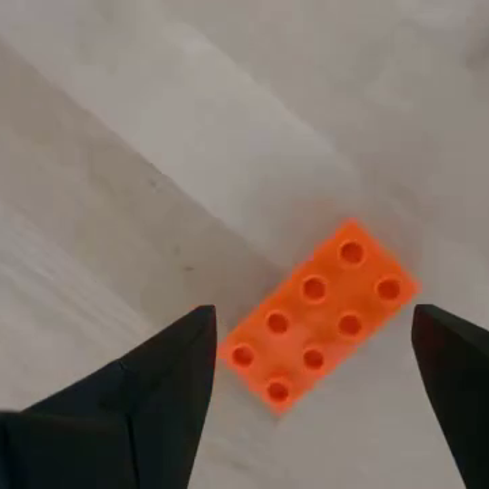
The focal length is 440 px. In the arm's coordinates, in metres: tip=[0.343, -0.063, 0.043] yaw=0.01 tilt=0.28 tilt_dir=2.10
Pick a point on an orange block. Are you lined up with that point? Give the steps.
Orange block: pixel (349, 287)
Spot straight below the gripper: (318, 297)
Offset right in the image ≈ 0.009 m
Offset up in the image ≈ 0.003 m
Image right, in the arm's axes = (cos(yaw), sin(yaw)) = (cos(0.01), sin(0.01)) = (1.000, 0.010)
Image up, in the arm's axes = (-sin(yaw), cos(yaw)) = (-0.010, 1.000)
Move = offset right × image right + offset up × image up = 0.009 × (1.000, 0.010) + 0.003 × (-0.010, 1.000) = (0.009, 0.003) m
Goal = tip + move = (0.343, -0.063) + (0.009, 0.003) = (0.352, -0.060) m
Distance to move = √(0.009² + 0.003²) = 0.009 m
Lined up (within 0.02 m)? 0.009 < 0.02, so yes
